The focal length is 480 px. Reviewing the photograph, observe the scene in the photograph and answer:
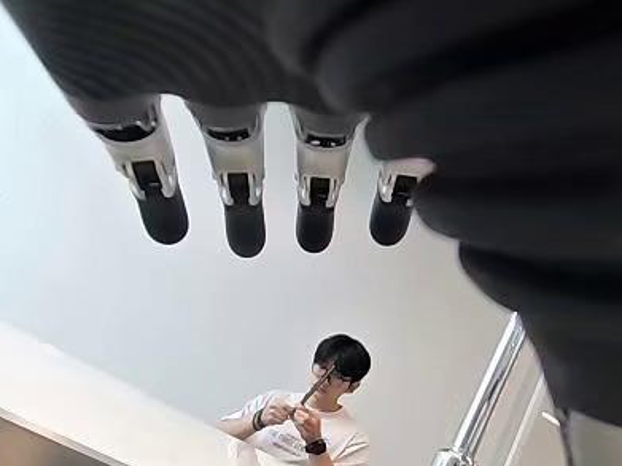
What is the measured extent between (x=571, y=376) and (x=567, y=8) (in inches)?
2.28

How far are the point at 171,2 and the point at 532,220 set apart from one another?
0.052m

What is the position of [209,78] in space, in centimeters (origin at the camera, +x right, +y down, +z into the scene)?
(-1.4, -2.1, 7.2)

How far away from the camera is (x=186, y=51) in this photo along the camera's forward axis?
0.220 feet

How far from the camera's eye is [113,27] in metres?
0.065

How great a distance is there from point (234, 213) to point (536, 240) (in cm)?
12.2

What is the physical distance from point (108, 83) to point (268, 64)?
0.024m

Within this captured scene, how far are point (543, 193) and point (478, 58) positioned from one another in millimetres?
23

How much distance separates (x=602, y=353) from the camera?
68 millimetres

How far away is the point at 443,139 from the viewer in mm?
59

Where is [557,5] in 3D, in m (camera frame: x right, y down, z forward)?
(0.021, -0.019, 0.042)

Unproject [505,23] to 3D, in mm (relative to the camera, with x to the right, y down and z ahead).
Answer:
(18, -19, 44)

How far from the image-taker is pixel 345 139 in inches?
5.30

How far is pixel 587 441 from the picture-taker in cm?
8.5

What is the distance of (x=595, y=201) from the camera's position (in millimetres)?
58

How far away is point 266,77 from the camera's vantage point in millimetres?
72

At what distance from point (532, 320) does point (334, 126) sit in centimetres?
6.2

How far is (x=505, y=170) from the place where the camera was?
0.060 metres
